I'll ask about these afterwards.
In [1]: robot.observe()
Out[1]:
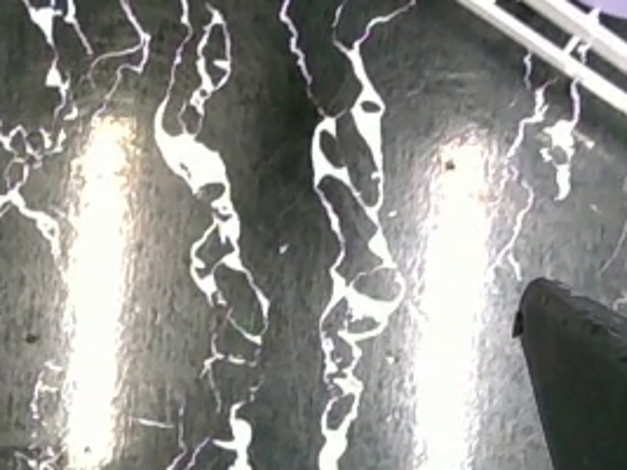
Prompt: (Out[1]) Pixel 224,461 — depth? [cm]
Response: Around 33.1 cm.

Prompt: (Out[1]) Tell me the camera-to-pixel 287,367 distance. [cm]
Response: Around 32.6 cm.

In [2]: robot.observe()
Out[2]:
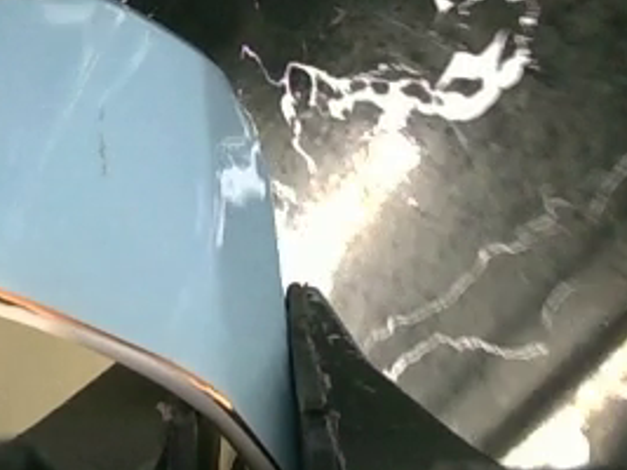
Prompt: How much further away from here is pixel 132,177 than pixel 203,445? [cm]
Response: Around 3.4 cm.

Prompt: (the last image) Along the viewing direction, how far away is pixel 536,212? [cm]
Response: Around 26.0 cm.

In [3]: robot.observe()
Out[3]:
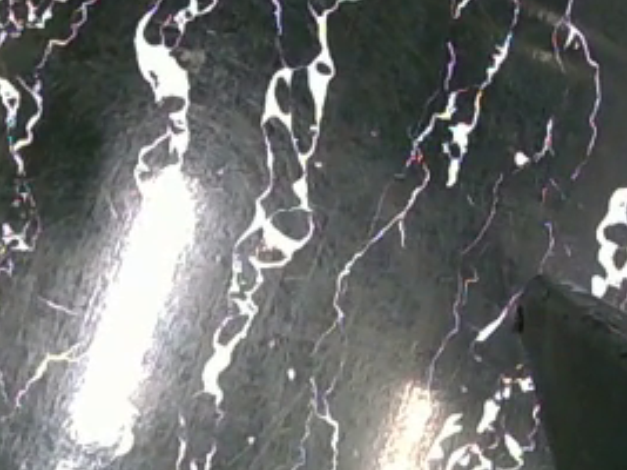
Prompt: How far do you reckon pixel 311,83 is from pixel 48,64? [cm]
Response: Around 10.1 cm.

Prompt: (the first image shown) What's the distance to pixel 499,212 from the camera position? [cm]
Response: Around 32.0 cm.

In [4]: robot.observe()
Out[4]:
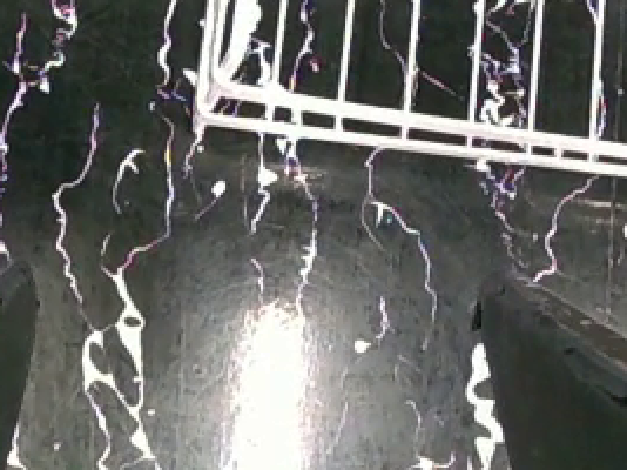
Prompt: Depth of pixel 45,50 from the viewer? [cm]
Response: Around 37.3 cm.

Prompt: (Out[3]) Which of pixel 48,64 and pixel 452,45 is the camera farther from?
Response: Pixel 452,45.

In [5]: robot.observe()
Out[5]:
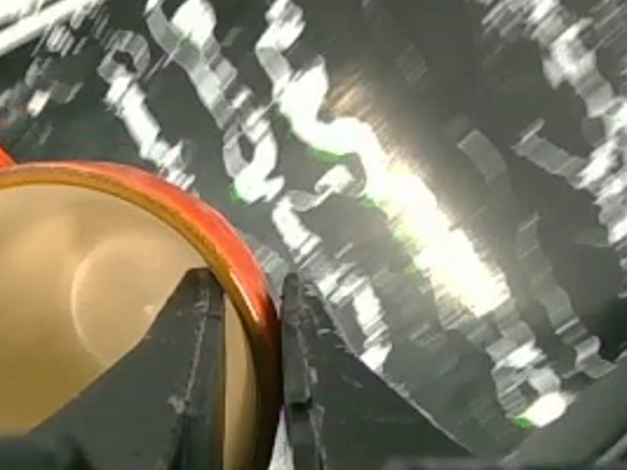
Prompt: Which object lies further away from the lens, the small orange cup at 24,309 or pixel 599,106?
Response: Pixel 599,106.

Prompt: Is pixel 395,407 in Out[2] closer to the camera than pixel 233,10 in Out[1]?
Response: Yes.

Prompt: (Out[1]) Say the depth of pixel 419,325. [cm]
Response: Around 32.5 cm.

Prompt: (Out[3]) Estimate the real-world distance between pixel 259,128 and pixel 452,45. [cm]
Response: Around 8.9 cm.

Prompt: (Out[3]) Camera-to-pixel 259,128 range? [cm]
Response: Around 35.2 cm.

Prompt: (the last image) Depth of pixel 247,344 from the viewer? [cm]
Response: Around 13.1 cm.

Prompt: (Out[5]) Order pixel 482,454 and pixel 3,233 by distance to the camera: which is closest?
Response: Pixel 482,454.

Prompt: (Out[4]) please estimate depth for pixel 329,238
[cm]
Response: Around 39.6 cm.

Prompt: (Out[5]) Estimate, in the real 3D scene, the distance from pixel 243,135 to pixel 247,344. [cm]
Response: Around 29.0 cm.

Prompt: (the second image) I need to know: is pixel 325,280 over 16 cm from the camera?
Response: Yes.

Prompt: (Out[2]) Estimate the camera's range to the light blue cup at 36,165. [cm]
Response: Around 12.0 cm.

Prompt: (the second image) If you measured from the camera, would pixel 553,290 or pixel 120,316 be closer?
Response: Pixel 120,316.

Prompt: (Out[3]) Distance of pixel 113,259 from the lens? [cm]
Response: Around 33.9 cm.

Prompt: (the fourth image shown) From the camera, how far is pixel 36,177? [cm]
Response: Around 37.1 cm.

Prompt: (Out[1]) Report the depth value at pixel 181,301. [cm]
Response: Around 32.2 cm.

